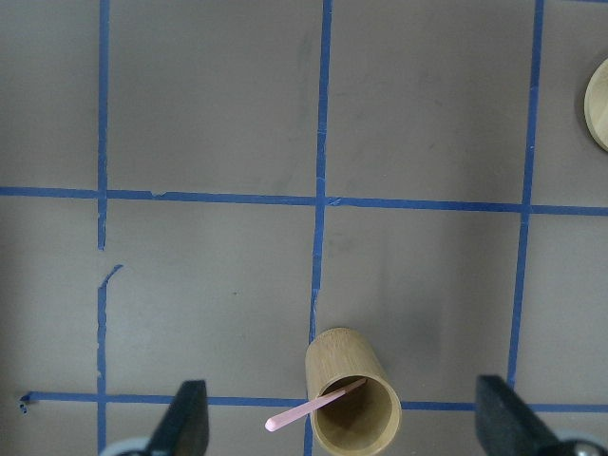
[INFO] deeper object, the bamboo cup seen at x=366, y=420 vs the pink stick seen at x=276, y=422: the bamboo cup
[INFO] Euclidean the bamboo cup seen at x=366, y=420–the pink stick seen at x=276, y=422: 6.7 in
